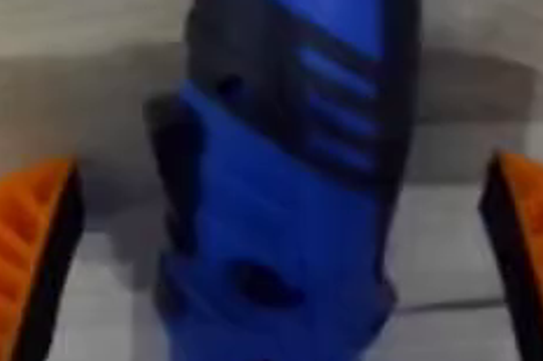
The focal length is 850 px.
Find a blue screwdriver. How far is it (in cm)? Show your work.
Position in the image: (278, 94)
Opposite edges: (157, 164), (401, 183)
Apparent span = √((401 - 157)² + (183 - 164)²) = 245 px
True span ≈ 5.0 cm
Depth = focal length × true span / apparent span = 850 × 5.0 / 245 = 17.3 cm
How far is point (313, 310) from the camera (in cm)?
18.0
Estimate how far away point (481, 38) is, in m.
0.198
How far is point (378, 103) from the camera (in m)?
0.163
